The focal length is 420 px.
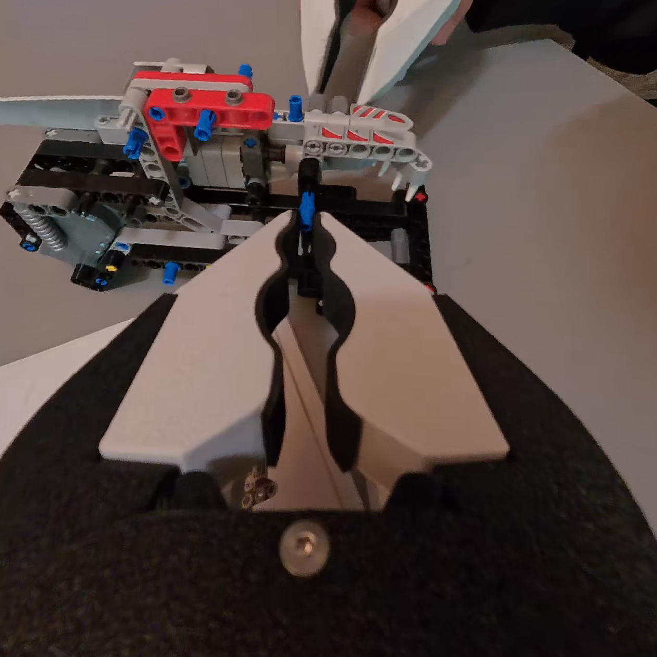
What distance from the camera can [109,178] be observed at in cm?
14.0

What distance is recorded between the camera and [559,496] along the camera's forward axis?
0.07 meters

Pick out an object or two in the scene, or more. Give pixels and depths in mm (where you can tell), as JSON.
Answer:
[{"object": "grey table", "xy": [565, 248], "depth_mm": 197}, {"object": "white sheet", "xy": [36, 399]}, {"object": "partly built lego model", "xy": [214, 173], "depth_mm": 148}]

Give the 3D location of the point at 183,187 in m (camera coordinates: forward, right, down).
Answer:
(0.153, -0.057, -0.056)

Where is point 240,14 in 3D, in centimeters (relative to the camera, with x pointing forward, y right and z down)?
(28.4, -6.8, -24.5)

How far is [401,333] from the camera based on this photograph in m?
0.09

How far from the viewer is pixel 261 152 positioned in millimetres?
136

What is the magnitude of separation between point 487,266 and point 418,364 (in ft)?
0.43

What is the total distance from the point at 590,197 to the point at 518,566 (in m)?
0.21

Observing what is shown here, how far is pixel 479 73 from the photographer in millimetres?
247

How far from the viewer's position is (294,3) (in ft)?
0.94

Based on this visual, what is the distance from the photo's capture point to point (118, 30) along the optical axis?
28.2 centimetres

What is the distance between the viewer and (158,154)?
0.13m
